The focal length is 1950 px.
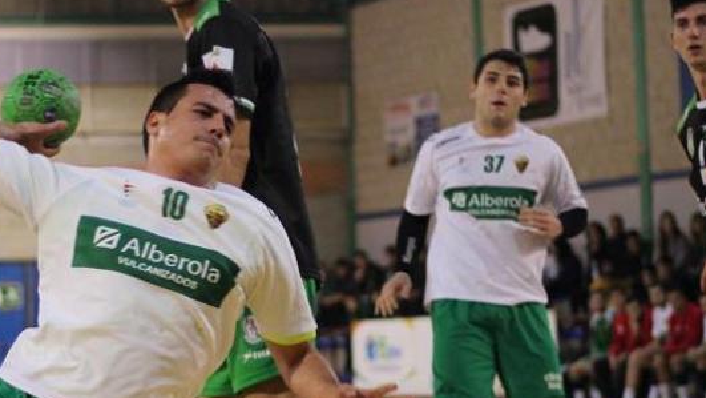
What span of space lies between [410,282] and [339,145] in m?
23.8

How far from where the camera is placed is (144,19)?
3162 centimetres

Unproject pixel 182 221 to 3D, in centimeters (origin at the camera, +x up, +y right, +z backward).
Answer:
(-6, -46, -521)

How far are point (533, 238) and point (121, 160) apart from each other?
22650 millimetres

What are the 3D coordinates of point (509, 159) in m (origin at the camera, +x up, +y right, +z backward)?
(0.19, 0.73, -9.12)

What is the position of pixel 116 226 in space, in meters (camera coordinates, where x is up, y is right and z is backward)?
(-0.07, -0.63, -5.15)

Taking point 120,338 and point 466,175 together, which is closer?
point 120,338

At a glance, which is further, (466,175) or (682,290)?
(682,290)

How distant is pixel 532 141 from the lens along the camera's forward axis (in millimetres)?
9181

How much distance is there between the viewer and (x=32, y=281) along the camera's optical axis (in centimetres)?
3074

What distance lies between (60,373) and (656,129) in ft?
69.4

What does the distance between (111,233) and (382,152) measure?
87.1ft

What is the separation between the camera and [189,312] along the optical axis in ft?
17.0

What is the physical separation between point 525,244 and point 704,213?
1.22m

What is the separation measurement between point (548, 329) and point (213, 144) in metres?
4.04

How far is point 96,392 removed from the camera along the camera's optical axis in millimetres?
5046

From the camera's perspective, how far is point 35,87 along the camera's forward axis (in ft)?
18.5

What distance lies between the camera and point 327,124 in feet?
107

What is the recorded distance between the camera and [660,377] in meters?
20.9

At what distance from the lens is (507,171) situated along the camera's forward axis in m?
9.11

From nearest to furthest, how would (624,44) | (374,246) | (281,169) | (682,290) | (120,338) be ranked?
(120,338) < (281,169) < (682,290) < (624,44) < (374,246)

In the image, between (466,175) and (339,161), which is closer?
(466,175)

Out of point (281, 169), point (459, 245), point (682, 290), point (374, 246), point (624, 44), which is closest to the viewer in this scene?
point (281, 169)
